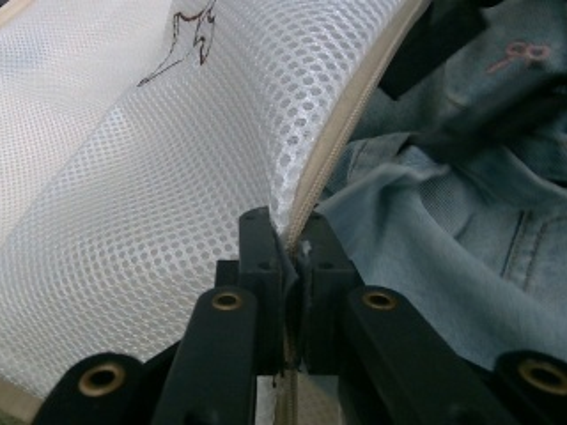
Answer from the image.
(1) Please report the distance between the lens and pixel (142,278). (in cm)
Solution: around 15.6 cm
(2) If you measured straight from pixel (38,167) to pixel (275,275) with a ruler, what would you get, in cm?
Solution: around 24.6 cm
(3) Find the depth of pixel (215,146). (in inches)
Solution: around 6.5 in
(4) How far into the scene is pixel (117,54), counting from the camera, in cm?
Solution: around 31.6 cm
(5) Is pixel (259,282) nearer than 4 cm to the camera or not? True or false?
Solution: false
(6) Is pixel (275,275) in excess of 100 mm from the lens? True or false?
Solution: false
